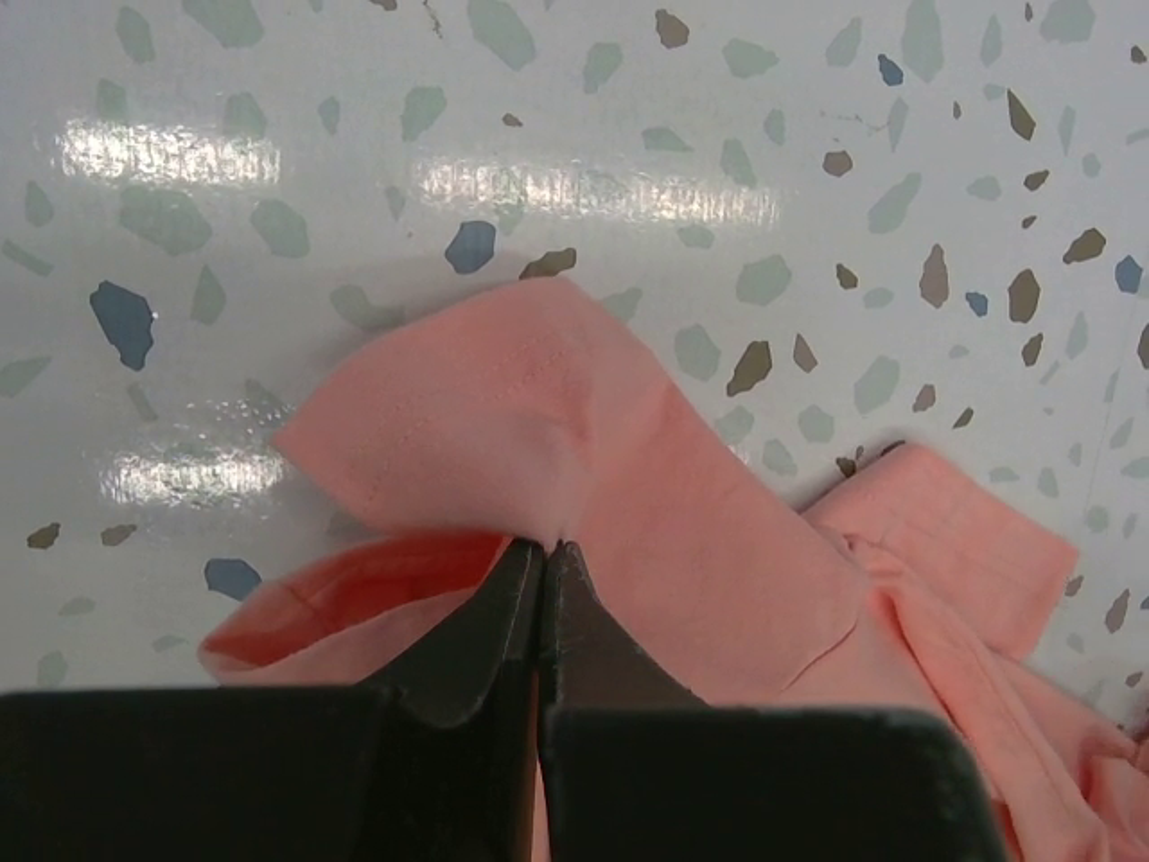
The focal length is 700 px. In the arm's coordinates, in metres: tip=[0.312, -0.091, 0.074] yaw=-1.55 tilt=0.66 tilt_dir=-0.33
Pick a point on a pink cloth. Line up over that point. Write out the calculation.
Pink cloth: pixel (512, 413)
Where the gripper would land: (498, 470)
Error right in the picture ≈ -0.002 m
Error up in the picture ≈ 0.023 m
Picture right, in the arm's axes = (cos(yaw), sin(yaw)) = (cos(-1.55), sin(-1.55)) = (0.021, -1.000)
Picture up, in the arm's axes = (-sin(yaw), cos(yaw)) = (1.000, 0.021)
Move = error right × picture right + error up × picture up = -0.002 × (0.021, -1.000) + 0.023 × (1.000, 0.021) = (0.023, 0.002) m
Goal = tip + move = (0.312, -0.091) + (0.023, 0.002) = (0.335, -0.089) m
Distance to move = √(0.023² + 0.002²) = 0.023 m
Already lined up (within 0.02 m)? 0.023 ≥ 0.02, so no
